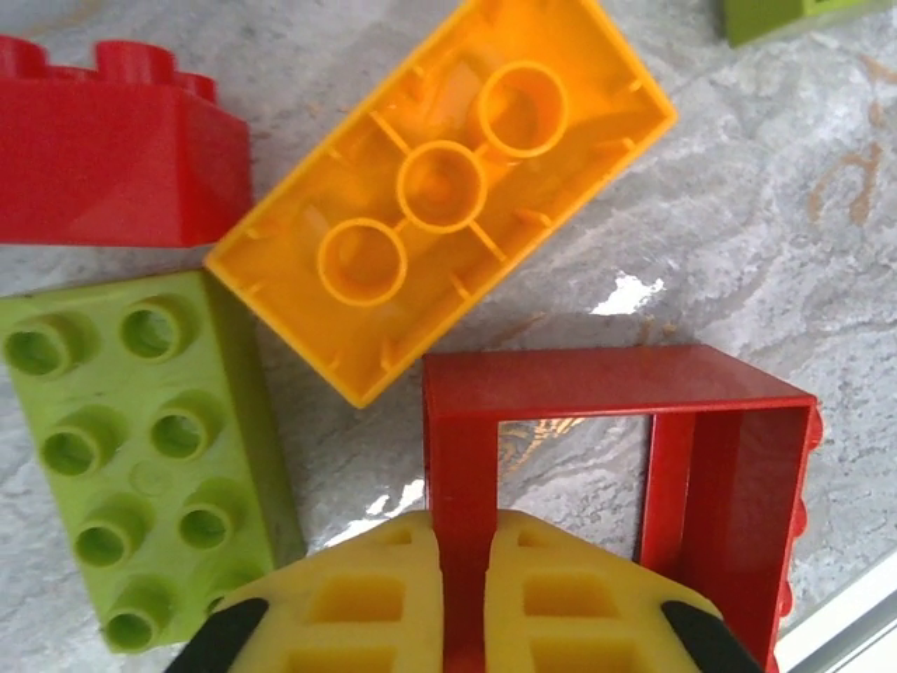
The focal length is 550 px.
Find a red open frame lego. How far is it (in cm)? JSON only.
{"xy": [617, 407], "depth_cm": 7.9}
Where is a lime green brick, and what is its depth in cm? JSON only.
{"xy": [140, 449], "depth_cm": 8.6}
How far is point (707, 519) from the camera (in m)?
0.11
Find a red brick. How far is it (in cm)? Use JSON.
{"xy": [112, 140], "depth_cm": 6.4}
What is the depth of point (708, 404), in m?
0.08
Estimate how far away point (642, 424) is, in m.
0.12
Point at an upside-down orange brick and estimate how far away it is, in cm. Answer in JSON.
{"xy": [443, 189], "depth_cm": 8.7}
